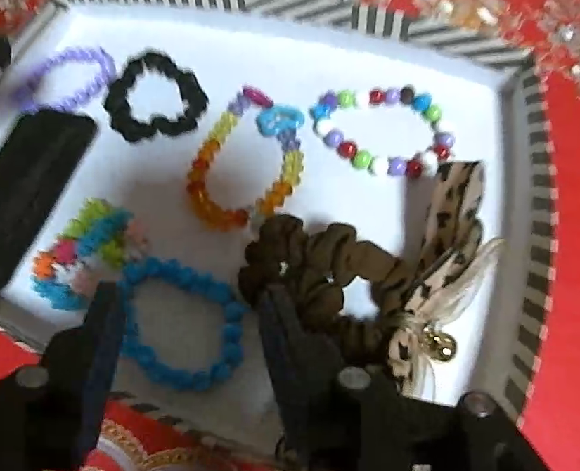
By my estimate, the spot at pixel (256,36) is 25.8 cm from the camera.
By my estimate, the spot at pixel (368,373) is 8.7 cm from the camera.
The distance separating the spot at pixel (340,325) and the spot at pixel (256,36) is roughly 19.0 cm.
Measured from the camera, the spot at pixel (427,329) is 17.0 cm away.
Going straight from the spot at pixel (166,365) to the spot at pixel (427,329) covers 11.1 cm.
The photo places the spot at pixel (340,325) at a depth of 17.2 cm.
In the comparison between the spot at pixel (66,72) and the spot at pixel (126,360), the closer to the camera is the spot at pixel (126,360).
